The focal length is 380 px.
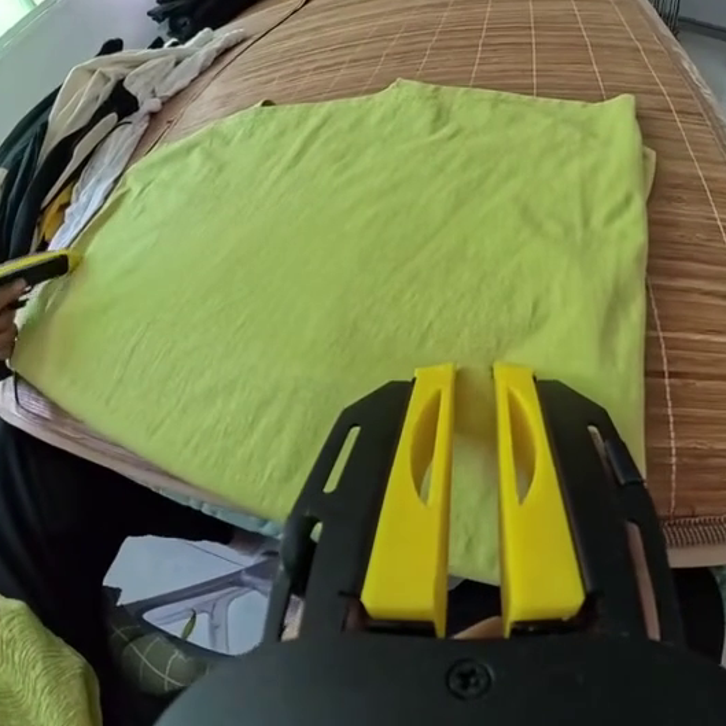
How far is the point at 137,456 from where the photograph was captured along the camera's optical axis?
0.799ft

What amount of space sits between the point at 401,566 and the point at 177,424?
0.649 ft

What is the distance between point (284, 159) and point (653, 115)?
0.347 metres

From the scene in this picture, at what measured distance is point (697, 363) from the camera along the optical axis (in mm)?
135

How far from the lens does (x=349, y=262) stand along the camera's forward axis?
24.1 cm

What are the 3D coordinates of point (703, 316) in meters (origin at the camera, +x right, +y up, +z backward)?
(0.175, 0.029, -0.146)

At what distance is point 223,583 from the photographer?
0.593m

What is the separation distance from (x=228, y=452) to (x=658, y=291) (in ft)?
0.813

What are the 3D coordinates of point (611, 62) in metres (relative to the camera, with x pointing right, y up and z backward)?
(0.243, 0.348, -0.289)

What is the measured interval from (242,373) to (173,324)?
9.7cm

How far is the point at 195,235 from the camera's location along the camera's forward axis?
33.7 cm

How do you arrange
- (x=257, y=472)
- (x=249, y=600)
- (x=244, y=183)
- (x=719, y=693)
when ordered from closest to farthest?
(x=719, y=693) → (x=257, y=472) → (x=244, y=183) → (x=249, y=600)

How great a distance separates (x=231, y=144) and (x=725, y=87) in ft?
6.184

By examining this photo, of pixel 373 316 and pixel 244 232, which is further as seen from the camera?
pixel 244 232

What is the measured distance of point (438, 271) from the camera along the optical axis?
8.27 inches

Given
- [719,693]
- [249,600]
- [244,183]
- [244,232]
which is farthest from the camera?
[249,600]

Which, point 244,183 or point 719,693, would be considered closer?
point 719,693

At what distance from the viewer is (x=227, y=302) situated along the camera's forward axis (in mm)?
264

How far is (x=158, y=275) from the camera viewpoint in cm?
32.5

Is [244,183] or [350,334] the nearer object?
[350,334]

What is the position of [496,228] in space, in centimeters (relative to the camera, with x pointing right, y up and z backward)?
(7.6, 8.2, -21.2)

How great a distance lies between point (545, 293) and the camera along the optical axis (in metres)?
0.171

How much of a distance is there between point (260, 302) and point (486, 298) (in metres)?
0.145
